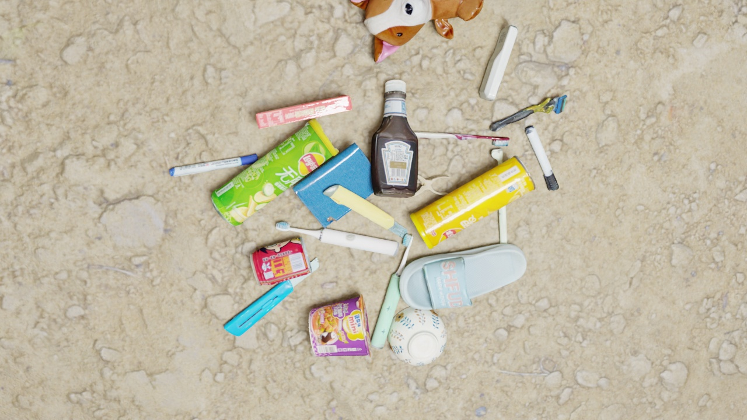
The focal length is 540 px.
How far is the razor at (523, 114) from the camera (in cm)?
96.0
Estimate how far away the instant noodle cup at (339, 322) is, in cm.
94.8
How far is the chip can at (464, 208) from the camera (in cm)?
93.7
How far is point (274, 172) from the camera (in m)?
0.85
